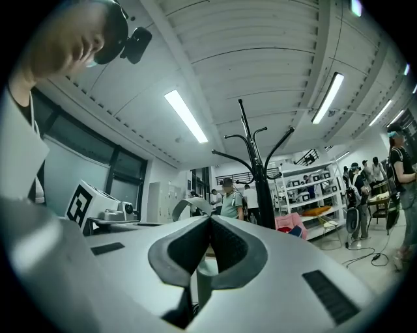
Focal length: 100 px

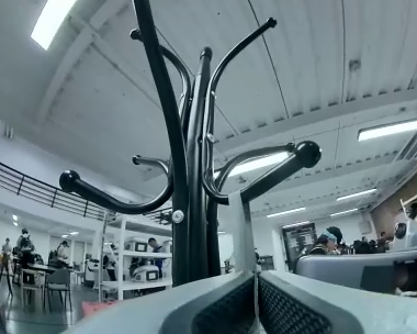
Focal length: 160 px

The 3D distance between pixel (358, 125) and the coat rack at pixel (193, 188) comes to 2.8 m.
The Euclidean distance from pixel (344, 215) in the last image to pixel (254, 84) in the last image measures 3.9 m.
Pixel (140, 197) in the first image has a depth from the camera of 2.3 m.
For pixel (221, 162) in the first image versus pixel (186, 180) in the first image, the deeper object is pixel (186, 180) in the first image.
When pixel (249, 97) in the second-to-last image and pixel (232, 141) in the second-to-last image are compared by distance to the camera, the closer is pixel (249, 97) in the second-to-last image.
